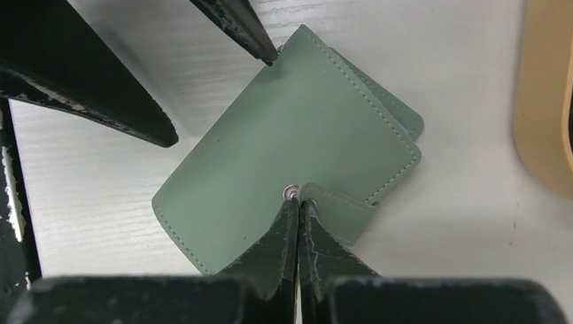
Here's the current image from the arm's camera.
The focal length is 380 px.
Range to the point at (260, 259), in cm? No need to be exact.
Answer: 9 centimetres from the camera.
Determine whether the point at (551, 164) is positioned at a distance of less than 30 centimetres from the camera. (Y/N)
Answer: Y
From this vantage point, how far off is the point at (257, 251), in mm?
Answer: Roughly 94 millimetres from the viewpoint.
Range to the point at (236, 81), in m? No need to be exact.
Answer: The camera is 0.18 metres from the point at (236, 81).
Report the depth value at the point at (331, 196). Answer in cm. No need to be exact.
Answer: I'd say 16 centimetres.
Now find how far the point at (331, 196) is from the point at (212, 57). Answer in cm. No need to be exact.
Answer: Roughly 9 centimetres in a straight line.
